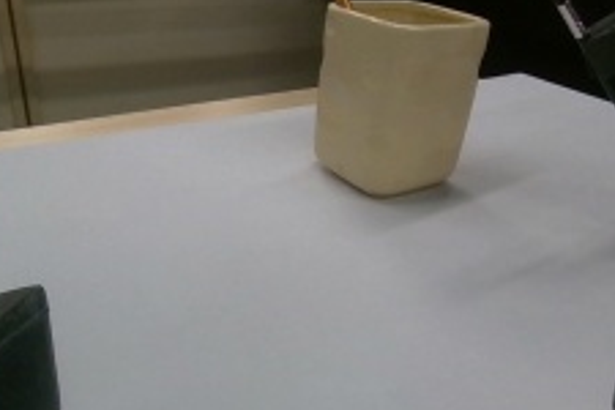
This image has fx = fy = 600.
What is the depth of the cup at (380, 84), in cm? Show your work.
True size ≈ 9.8 cm
Edges: (321, 71), (470, 105)
Size in pixels = √((470 − 321)² + (105 − 71)²) = 153 px
Distance from the camera = focal length × true size / size in pixels = 600 × 9.8 / 153 = 38.4 cm
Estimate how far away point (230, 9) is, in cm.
167.0
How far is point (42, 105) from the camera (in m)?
1.50
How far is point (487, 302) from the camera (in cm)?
30.3
